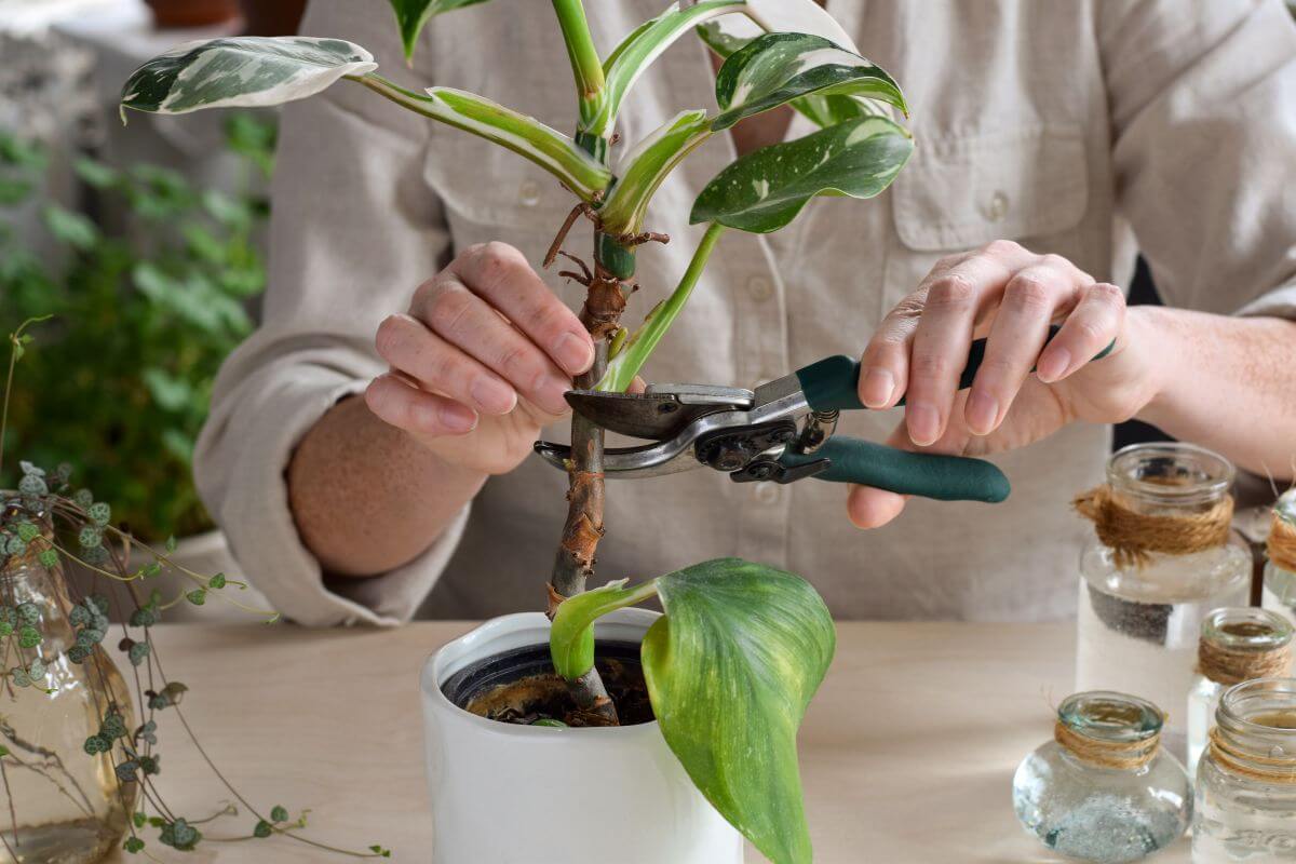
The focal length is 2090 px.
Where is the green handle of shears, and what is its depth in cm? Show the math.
Pixel: (844, 376)
Edges: (802, 389), (1114, 342)
Size in the image = √((1114 − 802)² + (389 − 342)²) = 316 px
Actual size ≈ 10.3 cm
Distance = focal length × actual size / size in the image = 2090 × 10.3 / 316 = 68.1 cm
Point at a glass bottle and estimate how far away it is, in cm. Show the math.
Pixel: (1156, 589)
Edges: (1164, 744), (1182, 446)
Size in the image = √((1182 − 1164)² + (744 − 446)²) = 299 px
Actual size ≈ 11.5 cm
Distance = focal length × actual size / size in the image = 2090 × 11.5 / 299 = 80.4 cm
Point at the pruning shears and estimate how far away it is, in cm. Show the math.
Pixel: (777, 435)
Edges: (536, 443), (1107, 354)
Size in the image = √((1107 − 536)² + (443 − 354)²) = 578 px
Actual size ≈ 18.9 cm
Distance = focal length × actual size / size in the image = 2090 × 18.9 / 578 = 68.3 cm
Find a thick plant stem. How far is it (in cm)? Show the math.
Pixel: (589, 485)
Edges: (581, 710), (596, 244)
Size in the image = √((596 − 581)² + (710 − 244)²) = 466 px
Actual size ≈ 14.7 cm
Distance = focal length × actual size / size in the image = 2090 × 14.7 / 466 = 65.9 cm
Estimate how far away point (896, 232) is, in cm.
106.5
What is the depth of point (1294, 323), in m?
0.952
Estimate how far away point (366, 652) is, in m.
0.916
